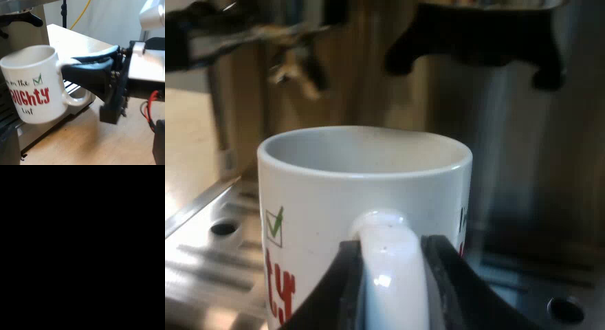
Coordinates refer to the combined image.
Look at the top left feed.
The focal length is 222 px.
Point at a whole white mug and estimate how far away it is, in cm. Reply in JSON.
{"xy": [30, 87], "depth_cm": 28.1}
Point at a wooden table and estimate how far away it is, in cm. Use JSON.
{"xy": [106, 150], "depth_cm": 38.6}
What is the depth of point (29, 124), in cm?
35.3
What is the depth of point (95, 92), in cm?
28.6
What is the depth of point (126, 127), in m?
0.433
